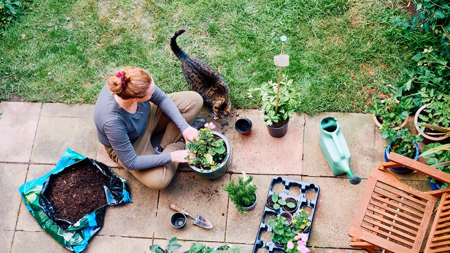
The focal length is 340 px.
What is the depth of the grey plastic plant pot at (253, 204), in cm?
302.3
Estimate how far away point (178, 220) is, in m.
3.08
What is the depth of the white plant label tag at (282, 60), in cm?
236.9
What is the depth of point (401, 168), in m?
3.02
